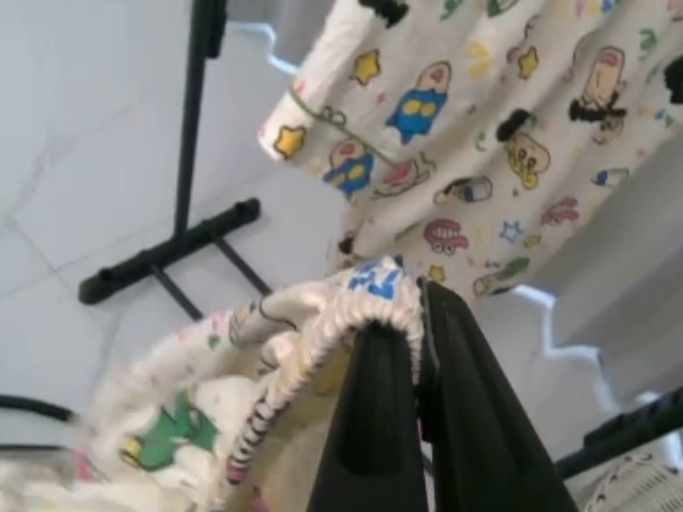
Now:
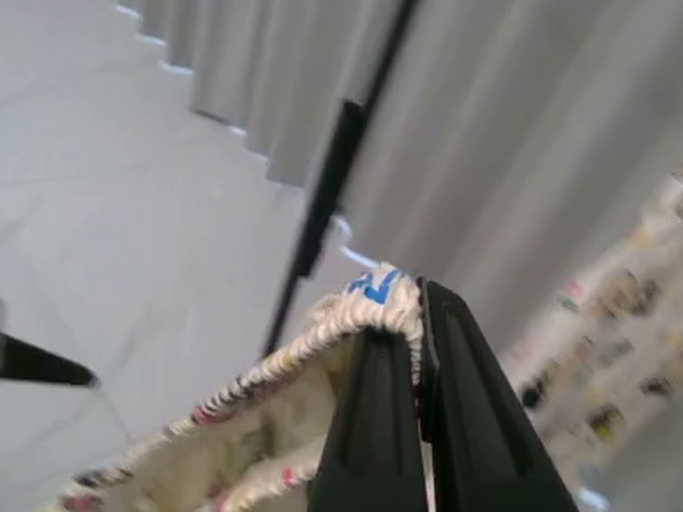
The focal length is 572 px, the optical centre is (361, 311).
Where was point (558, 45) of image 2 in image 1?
out of view
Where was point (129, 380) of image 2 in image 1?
[41, 209]
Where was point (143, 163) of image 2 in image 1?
out of view
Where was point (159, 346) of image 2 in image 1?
[71, 172]
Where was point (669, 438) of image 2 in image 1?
[615, 225]
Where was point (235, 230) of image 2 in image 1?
[142, 40]
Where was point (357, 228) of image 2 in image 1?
[282, 32]
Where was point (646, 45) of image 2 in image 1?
out of view
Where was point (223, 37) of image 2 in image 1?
out of view
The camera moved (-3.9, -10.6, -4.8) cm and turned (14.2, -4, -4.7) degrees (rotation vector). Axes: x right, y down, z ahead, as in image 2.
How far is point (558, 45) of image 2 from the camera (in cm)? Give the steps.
In image 1: out of view, so can't triangulate
Depth ≈ 105.9 cm
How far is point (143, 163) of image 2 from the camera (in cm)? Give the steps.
In image 1: out of view, so can't triangulate
Depth ≈ 161.7 cm
